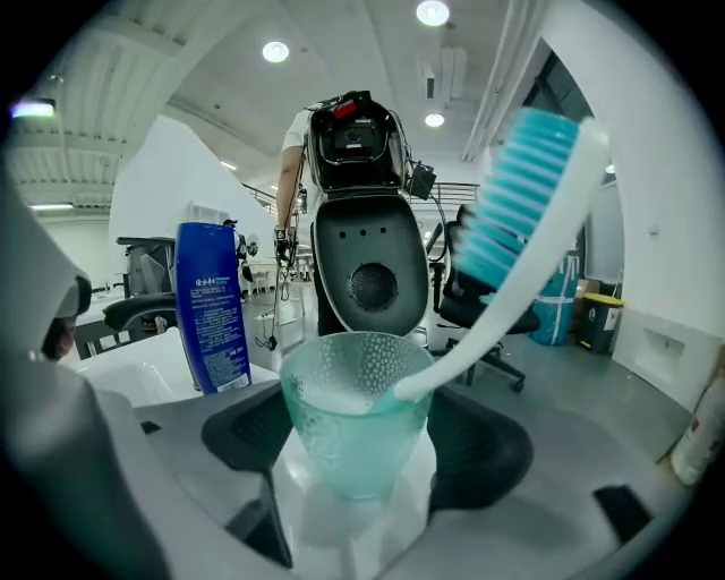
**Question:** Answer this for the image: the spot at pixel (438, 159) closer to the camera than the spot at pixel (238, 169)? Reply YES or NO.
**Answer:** YES

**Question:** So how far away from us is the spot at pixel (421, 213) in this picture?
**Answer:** 4.91 meters

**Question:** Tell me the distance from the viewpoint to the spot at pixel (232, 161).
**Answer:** 4.76 meters

